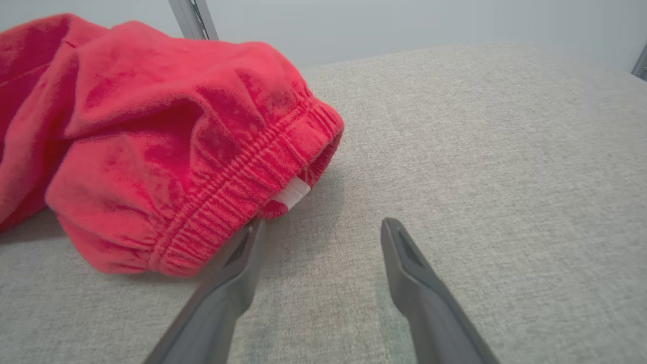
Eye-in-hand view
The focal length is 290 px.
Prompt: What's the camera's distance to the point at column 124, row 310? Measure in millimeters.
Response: 121 millimeters

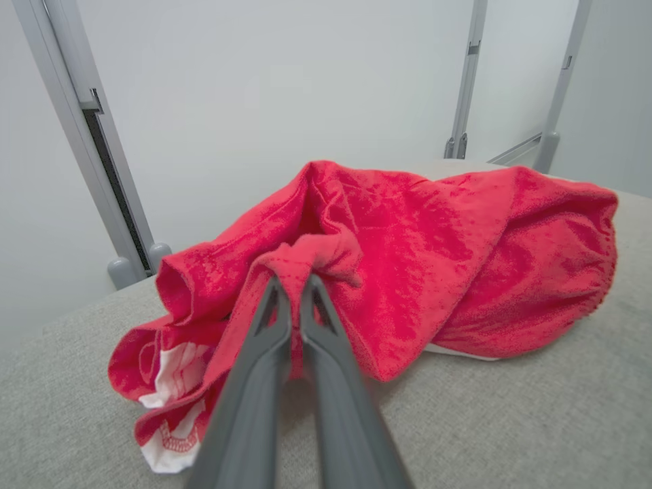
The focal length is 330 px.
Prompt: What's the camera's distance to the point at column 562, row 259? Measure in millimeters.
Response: 196 millimeters

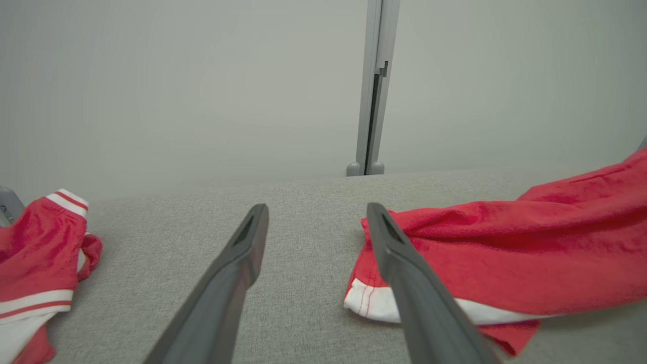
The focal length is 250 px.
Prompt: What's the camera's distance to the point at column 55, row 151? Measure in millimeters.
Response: 587 millimeters

